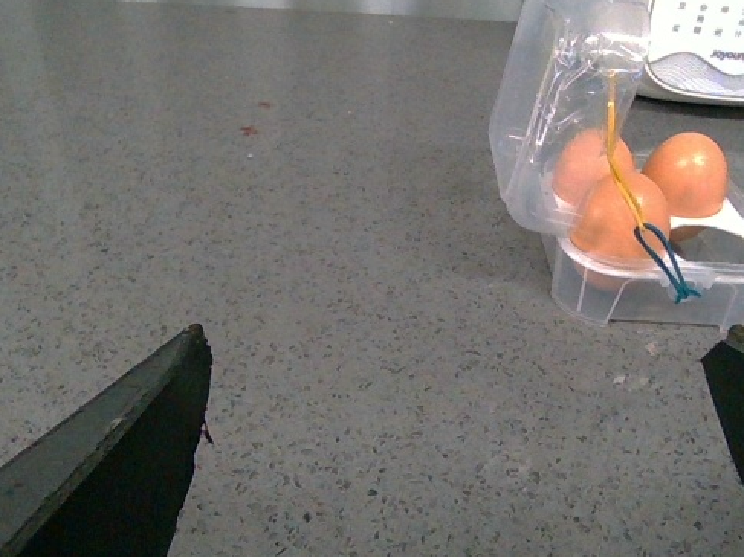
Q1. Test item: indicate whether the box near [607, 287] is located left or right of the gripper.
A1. Right.

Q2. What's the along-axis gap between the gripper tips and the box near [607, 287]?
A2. 5.3 inches.

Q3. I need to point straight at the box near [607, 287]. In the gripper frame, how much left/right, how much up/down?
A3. 3.1 inches to the right and 3.4 inches down.

